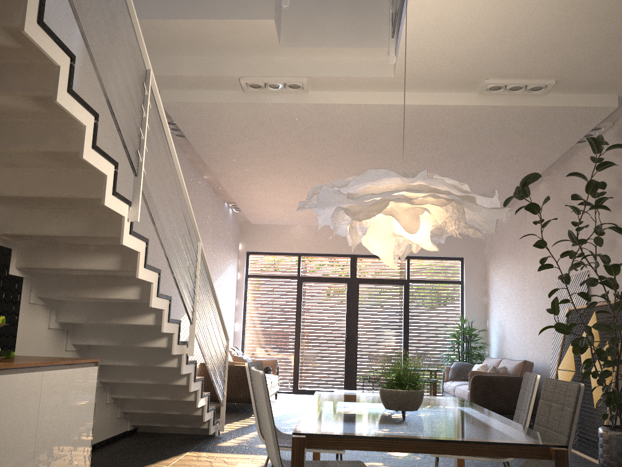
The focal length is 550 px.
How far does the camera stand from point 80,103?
2771 mm

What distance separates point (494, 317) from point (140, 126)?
28.5 feet

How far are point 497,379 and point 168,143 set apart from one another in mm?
5765

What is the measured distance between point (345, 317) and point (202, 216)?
4199 millimetres

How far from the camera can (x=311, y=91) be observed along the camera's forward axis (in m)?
5.60

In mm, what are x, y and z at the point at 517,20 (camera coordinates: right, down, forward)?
(1580, -1631, 4288)

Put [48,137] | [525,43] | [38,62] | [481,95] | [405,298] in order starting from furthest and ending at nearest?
[405,298], [481,95], [525,43], [48,137], [38,62]

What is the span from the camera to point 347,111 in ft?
18.8

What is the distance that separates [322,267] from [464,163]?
502 cm

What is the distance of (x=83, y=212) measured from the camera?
11.2 ft

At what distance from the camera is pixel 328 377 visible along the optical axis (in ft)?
36.5

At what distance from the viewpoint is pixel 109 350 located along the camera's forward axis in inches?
186

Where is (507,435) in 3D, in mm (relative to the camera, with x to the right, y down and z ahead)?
(775, 795, 2124)

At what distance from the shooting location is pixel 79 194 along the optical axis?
3136 millimetres

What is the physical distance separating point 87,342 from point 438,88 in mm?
3966

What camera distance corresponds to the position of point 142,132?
3.45 m

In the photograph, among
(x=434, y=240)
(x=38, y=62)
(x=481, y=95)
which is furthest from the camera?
(x=481, y=95)

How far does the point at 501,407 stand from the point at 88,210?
246 inches

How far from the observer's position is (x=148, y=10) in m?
4.84

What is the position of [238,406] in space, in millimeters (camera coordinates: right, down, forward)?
(-1151, 2749, 8583)

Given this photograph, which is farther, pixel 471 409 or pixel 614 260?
pixel 614 260

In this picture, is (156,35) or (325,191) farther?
(156,35)
